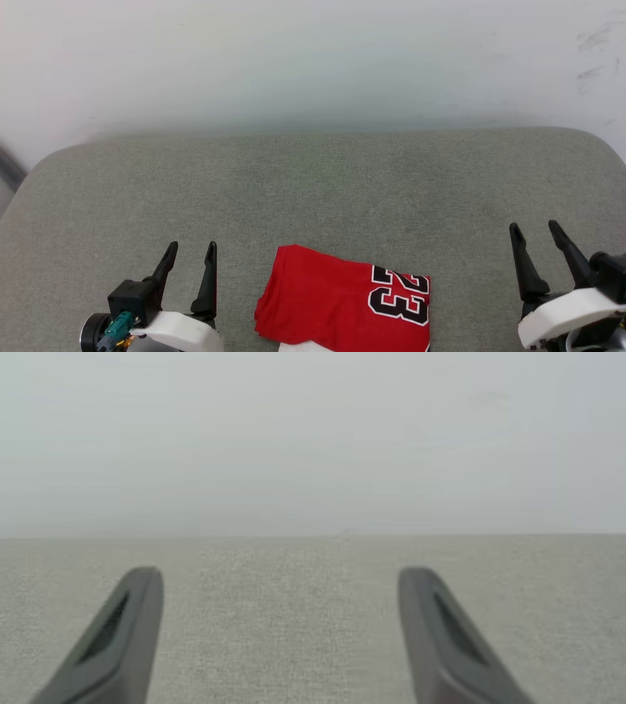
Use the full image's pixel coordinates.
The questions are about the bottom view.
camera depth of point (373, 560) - 0.467 metres
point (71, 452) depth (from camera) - 0.669 metres
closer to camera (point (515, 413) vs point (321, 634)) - point (321, 634)
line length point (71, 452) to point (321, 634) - 0.434 metres
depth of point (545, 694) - 0.329 metres
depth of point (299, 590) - 0.425 metres
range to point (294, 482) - 0.674 metres
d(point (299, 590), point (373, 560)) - 0.073 metres
